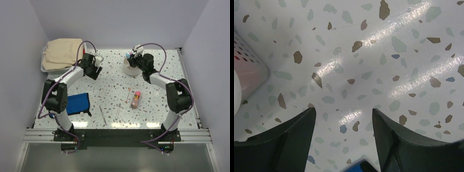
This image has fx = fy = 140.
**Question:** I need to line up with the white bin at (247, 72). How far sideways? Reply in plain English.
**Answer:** The off-center distance of the white bin at (247, 72) from the gripper centerline is 112 millimetres to the left.

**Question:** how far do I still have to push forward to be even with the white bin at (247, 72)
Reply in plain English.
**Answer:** Projected onto the approach axis, the distance from the fingertips to the white bin at (247, 72) comes to 42 millimetres.

